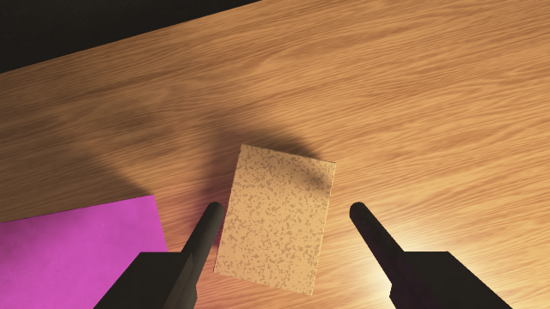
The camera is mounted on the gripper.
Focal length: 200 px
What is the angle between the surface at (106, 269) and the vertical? About 0°
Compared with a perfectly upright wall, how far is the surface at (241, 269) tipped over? About 90°
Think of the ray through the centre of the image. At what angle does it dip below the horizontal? About 85°
